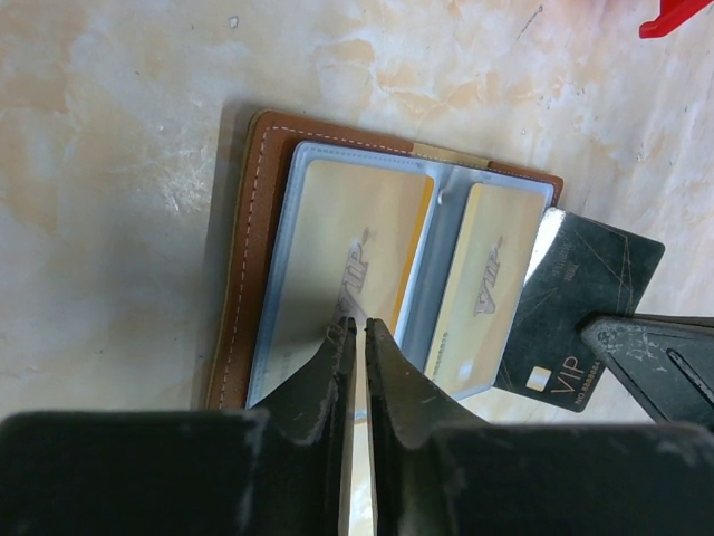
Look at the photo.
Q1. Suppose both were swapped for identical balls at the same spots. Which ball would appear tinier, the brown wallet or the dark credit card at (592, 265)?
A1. the dark credit card

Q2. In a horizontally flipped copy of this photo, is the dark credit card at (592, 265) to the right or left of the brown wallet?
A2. left

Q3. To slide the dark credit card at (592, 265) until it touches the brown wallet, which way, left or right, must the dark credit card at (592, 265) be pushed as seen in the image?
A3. left

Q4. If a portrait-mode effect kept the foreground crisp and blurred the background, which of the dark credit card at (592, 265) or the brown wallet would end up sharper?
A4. the brown wallet

